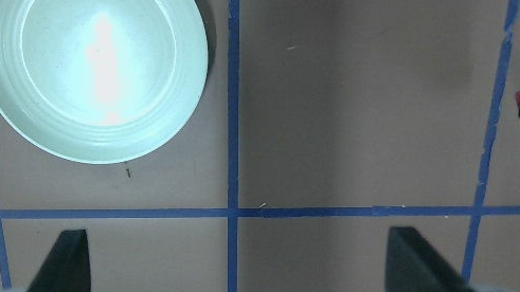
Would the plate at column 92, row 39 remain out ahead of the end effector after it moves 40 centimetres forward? No
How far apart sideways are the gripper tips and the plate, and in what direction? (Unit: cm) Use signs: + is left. 11.3
